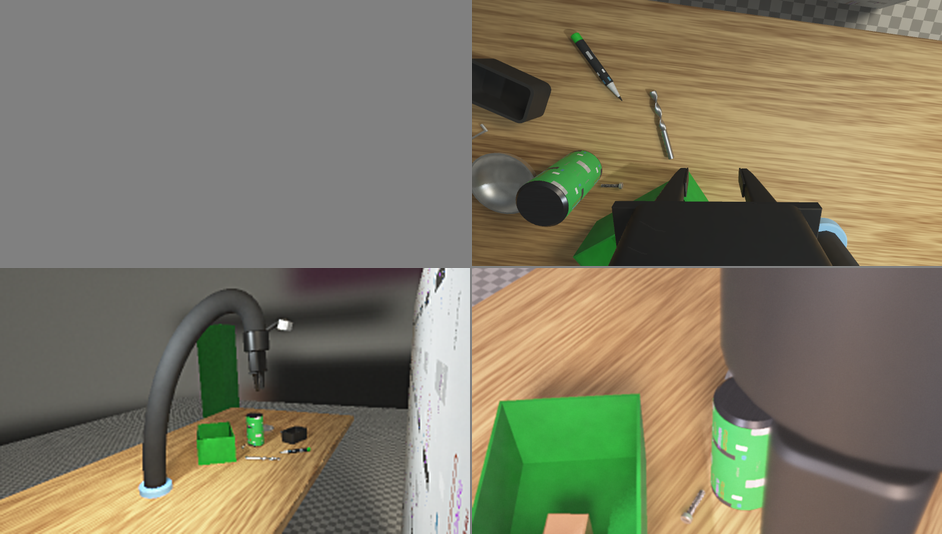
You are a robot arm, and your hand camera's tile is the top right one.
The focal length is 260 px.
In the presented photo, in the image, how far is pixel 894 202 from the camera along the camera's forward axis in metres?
0.468

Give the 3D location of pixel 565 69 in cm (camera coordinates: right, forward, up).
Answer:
(-21.7, 40.1, 9.8)

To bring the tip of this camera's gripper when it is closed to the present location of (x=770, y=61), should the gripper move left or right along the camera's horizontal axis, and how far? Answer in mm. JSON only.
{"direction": "right", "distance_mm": 93}

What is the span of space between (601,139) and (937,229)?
24.73 inches

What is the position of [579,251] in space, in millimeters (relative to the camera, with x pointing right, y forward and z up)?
(-192, 393, -178)

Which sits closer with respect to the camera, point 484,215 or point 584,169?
point 584,169

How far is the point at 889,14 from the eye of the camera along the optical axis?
44.87 inches

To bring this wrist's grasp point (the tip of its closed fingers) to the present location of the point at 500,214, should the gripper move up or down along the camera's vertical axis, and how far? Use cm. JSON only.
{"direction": "down", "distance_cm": 11.8}

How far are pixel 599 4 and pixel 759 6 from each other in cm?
91.8

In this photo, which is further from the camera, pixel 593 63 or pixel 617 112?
pixel 617 112

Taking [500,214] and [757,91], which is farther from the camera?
[500,214]

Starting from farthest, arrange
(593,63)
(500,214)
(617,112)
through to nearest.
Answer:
(500,214) → (617,112) → (593,63)

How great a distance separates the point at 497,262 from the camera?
1.628 ft

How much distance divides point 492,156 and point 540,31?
21.5 cm

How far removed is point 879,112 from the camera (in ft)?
1.389

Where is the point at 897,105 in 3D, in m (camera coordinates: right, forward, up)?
(0.307, 0.420, 0.044)

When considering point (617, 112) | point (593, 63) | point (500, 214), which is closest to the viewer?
point (593, 63)

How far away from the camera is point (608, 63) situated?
1.310 feet

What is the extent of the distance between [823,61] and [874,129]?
0.479 feet

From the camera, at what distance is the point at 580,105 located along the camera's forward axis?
416 millimetres

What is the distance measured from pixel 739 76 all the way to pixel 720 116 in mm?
70

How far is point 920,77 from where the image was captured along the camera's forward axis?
409 millimetres

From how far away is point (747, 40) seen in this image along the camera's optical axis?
0.392m

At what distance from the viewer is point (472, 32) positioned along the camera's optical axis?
0.385 m

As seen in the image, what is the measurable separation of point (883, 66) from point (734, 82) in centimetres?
23.3

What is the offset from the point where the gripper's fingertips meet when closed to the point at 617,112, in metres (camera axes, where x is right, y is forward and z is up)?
(-0.148, 0.243, 0.062)

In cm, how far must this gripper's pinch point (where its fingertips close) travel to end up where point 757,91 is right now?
26.5
